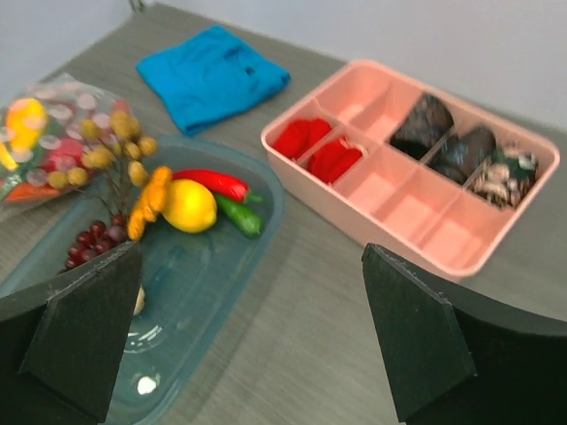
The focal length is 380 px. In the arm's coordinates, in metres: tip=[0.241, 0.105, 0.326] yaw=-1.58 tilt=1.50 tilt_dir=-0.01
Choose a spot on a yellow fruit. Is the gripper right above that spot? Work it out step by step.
Yellow fruit: at (189, 212)
Where the gripper would land: (284, 394)
Gap right in the image ~ -0.110 m
Gap up in the image ~ 0.202 m
Image right, in the arm's axes = (cos(yaw), sin(yaw)) = (cos(-1.58), sin(-1.58)) = (-0.009, -1.000)
Image up, in the arm's axes = (-sin(yaw), cos(yaw)) = (1.000, -0.009)
Move = gap right * image right + gap up * image up = -0.110 * (-0.009, -1.000) + 0.202 * (1.000, -0.009) = (0.203, 0.108) m
New position = tip + move = (0.241, 0.105) + (0.203, 0.108) = (0.444, 0.213) m
Distance to move = sqrt(0.203**2 + 0.108**2) = 0.230 m
Lined up (within 0.02 m)? 0.230 >= 0.02, so no
